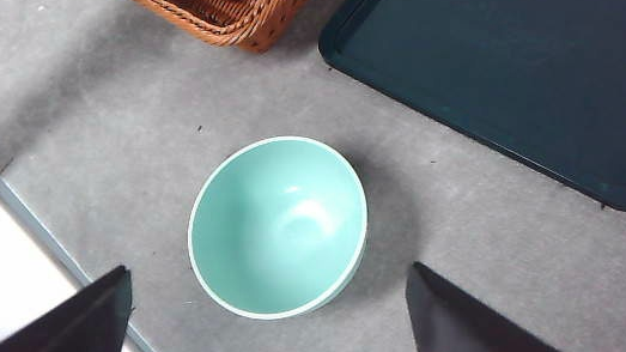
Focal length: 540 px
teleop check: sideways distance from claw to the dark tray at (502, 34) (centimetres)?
right by 17.1
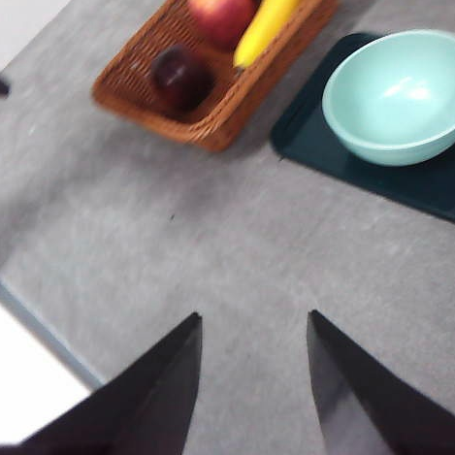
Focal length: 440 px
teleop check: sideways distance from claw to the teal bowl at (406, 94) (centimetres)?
right by 13.9
